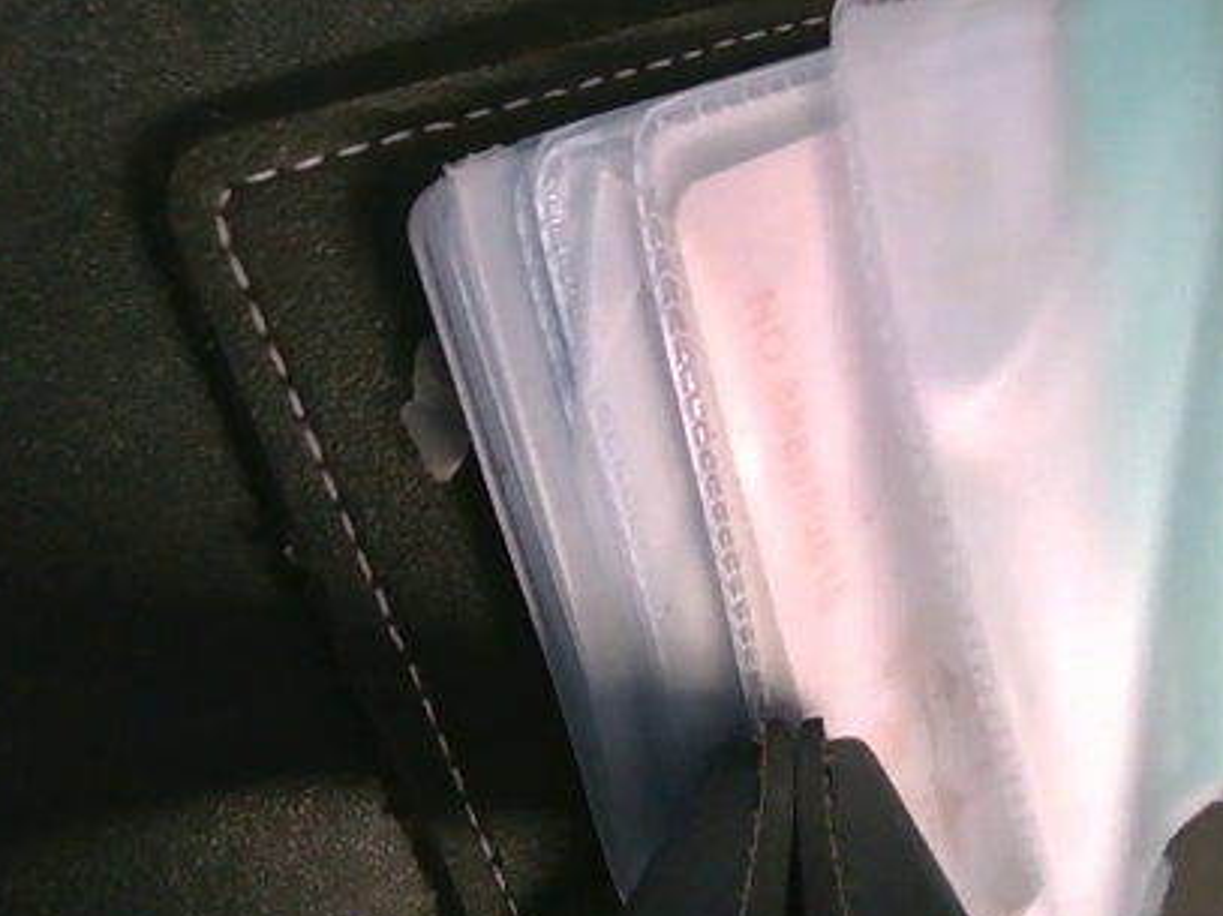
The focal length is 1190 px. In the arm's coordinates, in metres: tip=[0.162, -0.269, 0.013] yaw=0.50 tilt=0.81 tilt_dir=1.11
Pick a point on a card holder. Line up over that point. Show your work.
Card holder: at (289, 199)
Going straight down, the gripper lands at: (712, 763)
Gap right in the image ≈ -0.036 m
Gap up in the image ≈ 0.046 m
Image right, in the arm's axes = (cos(yaw), sin(yaw)) = (cos(0.50), sin(0.50)) = (0.878, 0.479)
Image up, in the arm's axes = (-sin(yaw), cos(yaw)) = (-0.479, 0.878)
Move = gap right × image right + gap up × image up = -0.036 × (0.878, 0.479) + 0.046 × (-0.479, 0.878) = (-0.054, 0.023) m
Target = tip + move = (0.162, -0.269) + (-0.054, 0.023) = (0.108, -0.246) m
Distance to move = √((-0.054)² + 0.023²) = 0.059 m
Already lined up (within 0.02 m)? 0.059 ≥ 0.02, so no
